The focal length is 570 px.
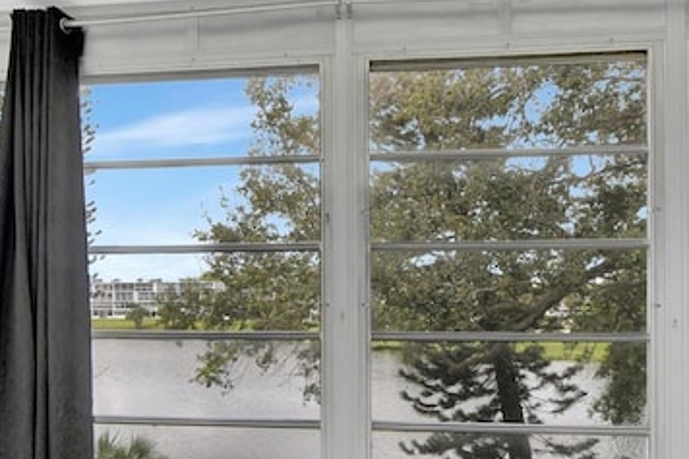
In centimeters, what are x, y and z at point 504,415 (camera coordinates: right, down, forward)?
(69, 81, 241)

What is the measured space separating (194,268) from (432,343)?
1136 millimetres

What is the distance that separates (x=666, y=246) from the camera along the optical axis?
240 cm

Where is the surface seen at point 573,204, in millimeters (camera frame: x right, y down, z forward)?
(977, -95, 2493)

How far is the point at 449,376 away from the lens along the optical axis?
246cm

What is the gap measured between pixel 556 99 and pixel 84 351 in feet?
7.60

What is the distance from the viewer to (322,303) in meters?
2.51

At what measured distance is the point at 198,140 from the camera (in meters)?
2.70

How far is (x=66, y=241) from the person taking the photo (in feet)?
7.99

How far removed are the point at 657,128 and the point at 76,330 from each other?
2.60 m

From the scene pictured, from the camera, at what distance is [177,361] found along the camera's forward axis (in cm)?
257

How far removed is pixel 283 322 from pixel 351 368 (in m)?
0.37

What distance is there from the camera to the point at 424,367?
8.10 feet

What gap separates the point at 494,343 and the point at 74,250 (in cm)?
186

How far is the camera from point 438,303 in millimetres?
2491

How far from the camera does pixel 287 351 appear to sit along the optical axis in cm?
253

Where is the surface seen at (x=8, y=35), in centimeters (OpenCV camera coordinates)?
(-159, -90, 278)

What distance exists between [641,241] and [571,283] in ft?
1.07
